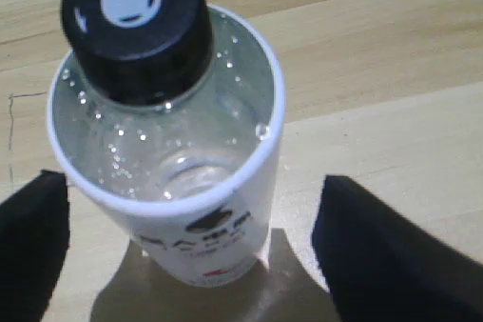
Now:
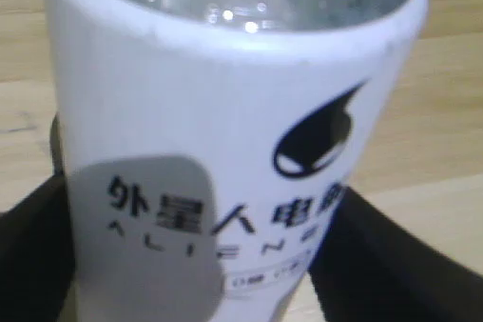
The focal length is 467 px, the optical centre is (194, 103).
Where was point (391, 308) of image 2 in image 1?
on the gripper
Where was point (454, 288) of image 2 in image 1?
on the gripper
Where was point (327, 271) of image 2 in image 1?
on the gripper
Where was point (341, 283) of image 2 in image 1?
on the gripper
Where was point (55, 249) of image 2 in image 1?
on the gripper
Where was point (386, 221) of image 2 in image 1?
on the gripper
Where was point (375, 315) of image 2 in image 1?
on the gripper
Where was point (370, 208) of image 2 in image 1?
on the gripper
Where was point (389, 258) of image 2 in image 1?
on the gripper
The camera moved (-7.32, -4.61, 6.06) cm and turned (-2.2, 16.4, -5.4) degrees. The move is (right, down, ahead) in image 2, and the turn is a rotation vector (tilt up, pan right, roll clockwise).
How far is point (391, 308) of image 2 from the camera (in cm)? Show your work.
Same point in image 1: it moves with the camera, so can't triangulate
Depth ≈ 7.6 cm
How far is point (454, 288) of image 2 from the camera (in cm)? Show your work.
Same point in image 1: it moves with the camera, so can't triangulate
Depth ≈ 7.1 cm
